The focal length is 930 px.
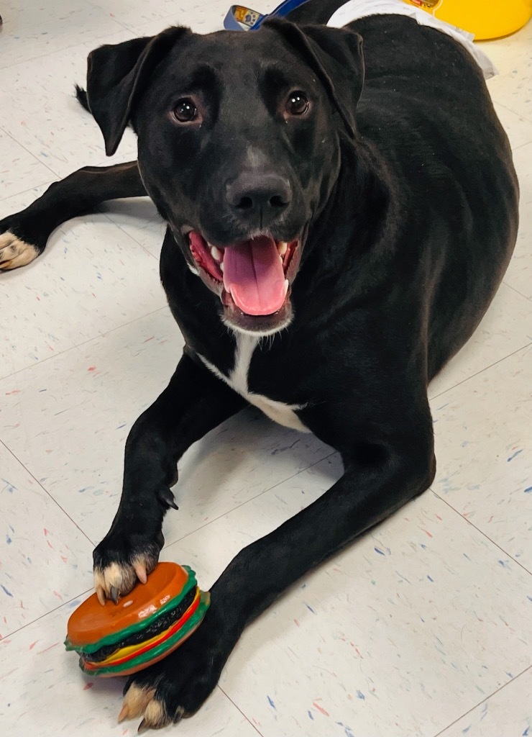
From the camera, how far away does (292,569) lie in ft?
5.36

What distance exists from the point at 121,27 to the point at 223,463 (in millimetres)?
2147

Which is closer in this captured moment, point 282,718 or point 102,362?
point 282,718

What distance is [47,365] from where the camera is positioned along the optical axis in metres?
2.22

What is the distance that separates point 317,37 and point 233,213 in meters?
0.43

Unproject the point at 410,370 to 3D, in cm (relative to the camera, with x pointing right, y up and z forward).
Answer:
(28, 0, 178)

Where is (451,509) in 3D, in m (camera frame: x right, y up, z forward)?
(0.38, -0.28, 1.87)

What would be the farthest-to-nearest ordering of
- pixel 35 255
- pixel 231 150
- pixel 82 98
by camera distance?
pixel 82 98
pixel 35 255
pixel 231 150

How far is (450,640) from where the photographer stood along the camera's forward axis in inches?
65.2

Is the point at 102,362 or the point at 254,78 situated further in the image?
the point at 102,362

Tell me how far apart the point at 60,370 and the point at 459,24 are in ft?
6.79

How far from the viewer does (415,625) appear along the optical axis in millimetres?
1677

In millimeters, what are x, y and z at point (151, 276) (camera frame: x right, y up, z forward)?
(-305, 245, 2463)

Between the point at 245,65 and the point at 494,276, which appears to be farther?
the point at 494,276

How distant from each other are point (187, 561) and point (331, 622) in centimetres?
30

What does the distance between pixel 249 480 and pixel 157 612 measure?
1.61ft

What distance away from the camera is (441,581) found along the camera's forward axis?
5.73ft

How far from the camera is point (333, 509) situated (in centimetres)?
168

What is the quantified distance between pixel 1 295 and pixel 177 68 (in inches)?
42.1

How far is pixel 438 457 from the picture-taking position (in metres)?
1.98

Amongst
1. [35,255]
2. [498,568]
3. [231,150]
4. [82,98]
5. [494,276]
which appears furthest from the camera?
[82,98]

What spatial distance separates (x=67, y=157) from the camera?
2.88m

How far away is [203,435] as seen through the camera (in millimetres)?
1969
